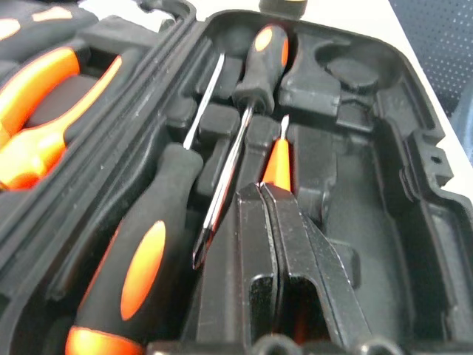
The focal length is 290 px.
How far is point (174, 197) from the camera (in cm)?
10.8
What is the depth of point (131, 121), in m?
0.13
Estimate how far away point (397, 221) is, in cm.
13.1
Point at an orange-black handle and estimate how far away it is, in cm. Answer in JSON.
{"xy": [130, 295], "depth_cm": 8.3}
